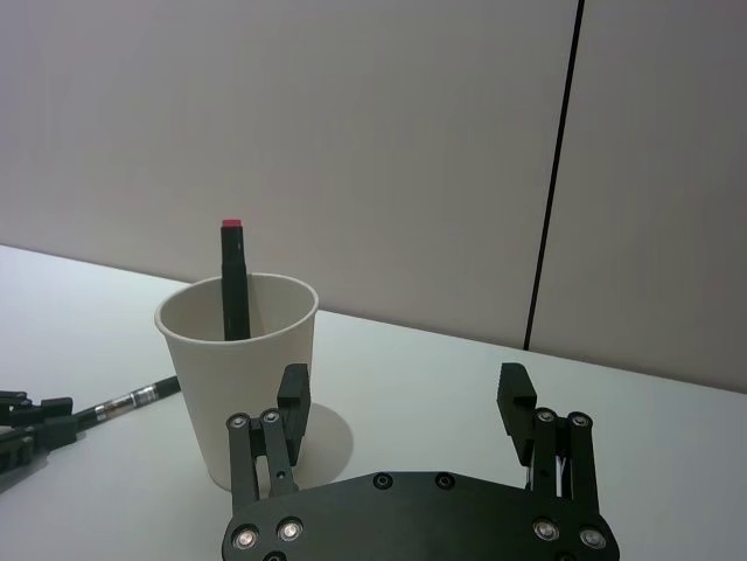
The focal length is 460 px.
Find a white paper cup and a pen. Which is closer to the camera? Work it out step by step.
White paper cup: pixel (227, 376), depth ≈ 22.4 cm
Pen: pixel (235, 289), depth ≈ 27.8 cm
Depths: 22.4 < 27.8
Closer: white paper cup
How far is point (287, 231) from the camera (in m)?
0.484
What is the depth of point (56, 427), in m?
0.303
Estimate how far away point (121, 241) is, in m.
0.579
